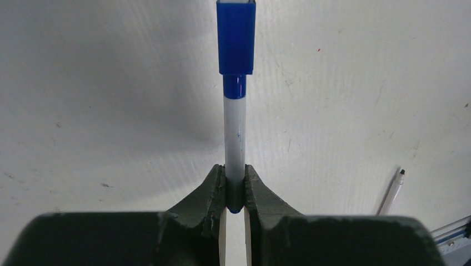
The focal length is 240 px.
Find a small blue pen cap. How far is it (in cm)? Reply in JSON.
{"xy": [236, 14], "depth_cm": 7.7}
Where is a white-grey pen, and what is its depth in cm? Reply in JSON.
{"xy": [396, 185], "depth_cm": 25.3}
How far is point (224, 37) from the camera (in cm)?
8.1
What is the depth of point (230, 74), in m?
0.09
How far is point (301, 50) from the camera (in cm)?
14.4
